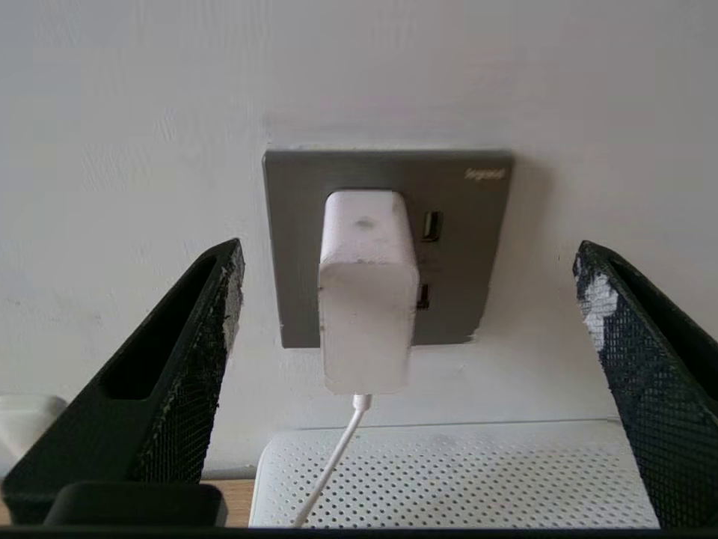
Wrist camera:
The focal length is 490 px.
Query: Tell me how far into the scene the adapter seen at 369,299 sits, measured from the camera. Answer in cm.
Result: 13.9 cm
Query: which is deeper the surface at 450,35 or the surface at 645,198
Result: The surface at 645,198
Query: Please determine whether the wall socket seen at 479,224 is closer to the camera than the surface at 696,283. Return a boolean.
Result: True
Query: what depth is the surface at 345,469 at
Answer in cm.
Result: 23.8 cm
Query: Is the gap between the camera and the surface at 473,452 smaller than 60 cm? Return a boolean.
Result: True
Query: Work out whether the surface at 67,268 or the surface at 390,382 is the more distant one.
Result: The surface at 67,268
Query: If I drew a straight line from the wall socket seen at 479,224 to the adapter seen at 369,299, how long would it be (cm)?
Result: 6.2 cm
